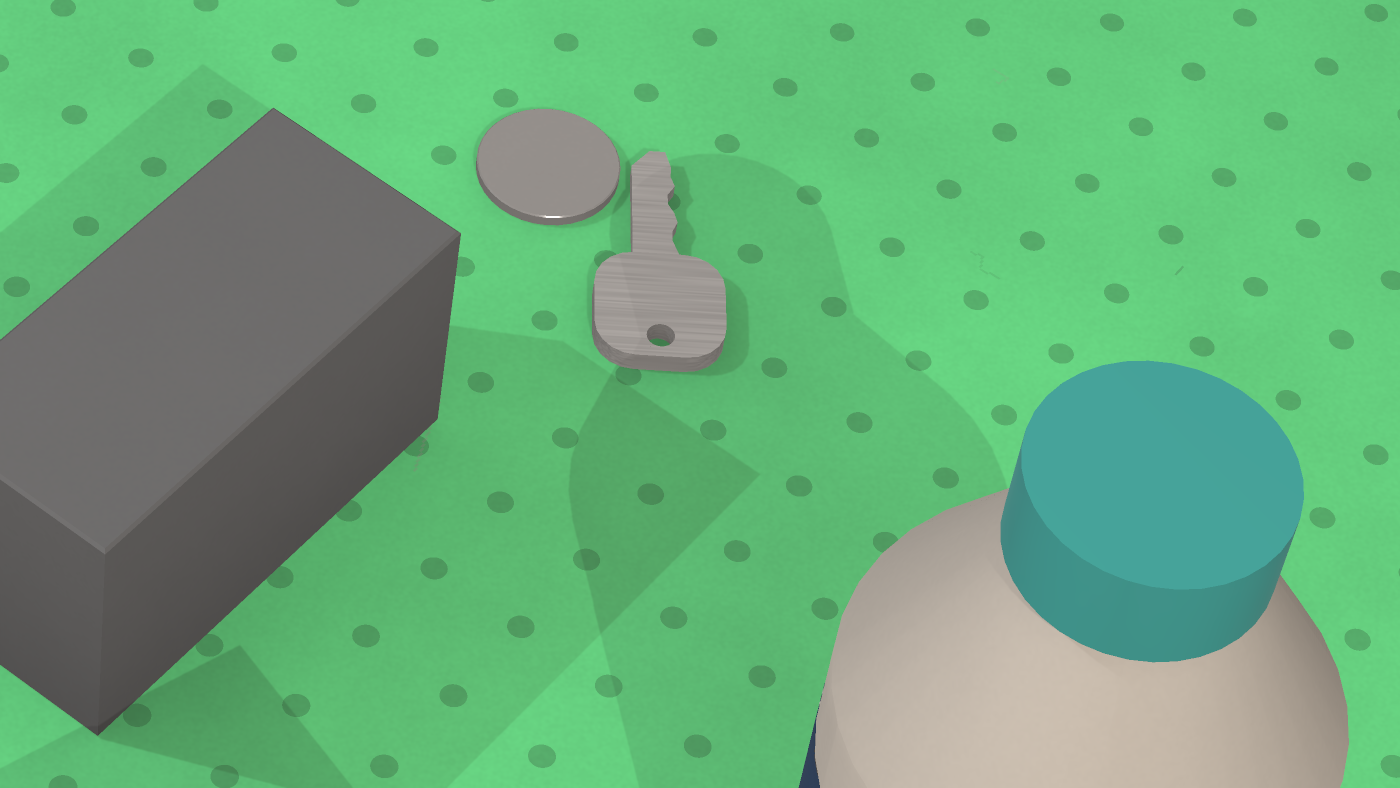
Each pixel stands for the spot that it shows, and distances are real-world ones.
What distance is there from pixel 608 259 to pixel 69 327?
0.096 meters

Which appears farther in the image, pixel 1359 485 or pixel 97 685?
pixel 1359 485

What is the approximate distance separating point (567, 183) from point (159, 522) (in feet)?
0.365

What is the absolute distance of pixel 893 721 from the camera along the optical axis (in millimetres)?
529

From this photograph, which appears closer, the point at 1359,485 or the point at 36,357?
the point at 36,357

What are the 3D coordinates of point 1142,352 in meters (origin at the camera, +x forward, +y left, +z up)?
(0.697, -0.063, 0.006)

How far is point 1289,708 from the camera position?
0.527 meters

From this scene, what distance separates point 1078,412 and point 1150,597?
2.3 centimetres

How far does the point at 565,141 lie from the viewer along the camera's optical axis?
0.706 metres

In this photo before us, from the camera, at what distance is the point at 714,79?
2.361 feet

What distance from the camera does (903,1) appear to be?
2.408 feet

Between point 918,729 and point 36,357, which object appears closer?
point 918,729

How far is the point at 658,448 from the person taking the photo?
0.676 metres

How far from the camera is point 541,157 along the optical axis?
0.703 meters

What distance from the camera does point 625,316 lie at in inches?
26.98

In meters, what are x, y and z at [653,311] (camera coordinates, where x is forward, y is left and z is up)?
(0.687, 0.007, 0.012)

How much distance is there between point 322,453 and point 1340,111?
176 mm
